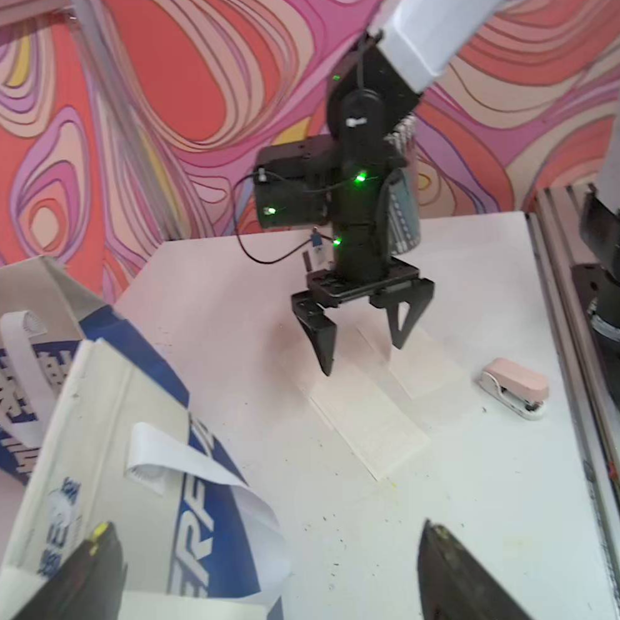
### Give the along-axis distance from the fingertip plane to the small pink-white stapler seen at (510,382).
~28.4 centimeters

### How far do I need to slide sideways to line up with the small pink-white stapler seen at (510,382)?
right by 24.7 centimeters

